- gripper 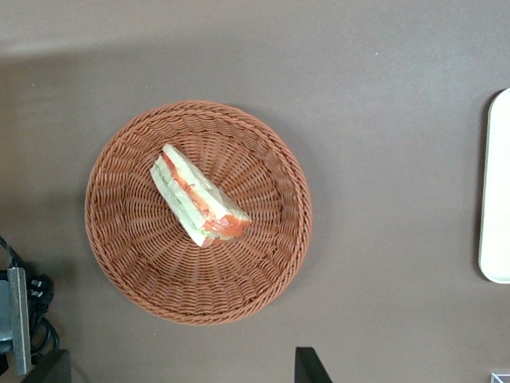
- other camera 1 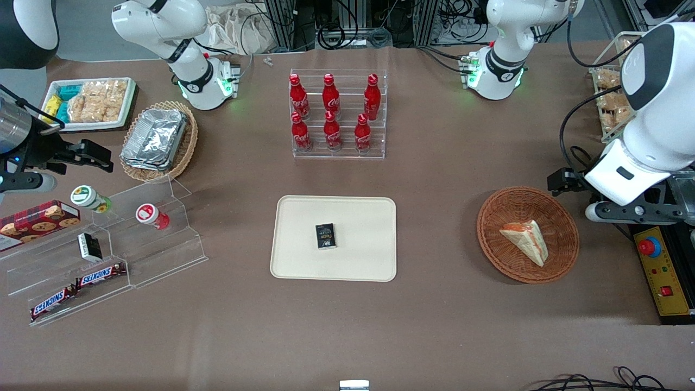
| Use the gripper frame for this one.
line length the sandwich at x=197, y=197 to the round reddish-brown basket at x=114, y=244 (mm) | 155 |
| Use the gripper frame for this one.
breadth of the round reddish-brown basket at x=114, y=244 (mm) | 293 |
